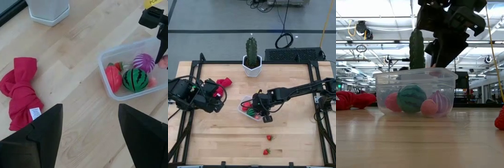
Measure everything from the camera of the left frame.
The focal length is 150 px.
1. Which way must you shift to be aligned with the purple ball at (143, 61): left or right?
Pretty sure it's right.
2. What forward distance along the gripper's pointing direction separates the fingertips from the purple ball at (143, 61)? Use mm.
It's 286mm.
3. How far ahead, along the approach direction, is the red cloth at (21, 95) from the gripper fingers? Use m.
0.227m forward.
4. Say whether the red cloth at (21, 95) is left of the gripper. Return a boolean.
True
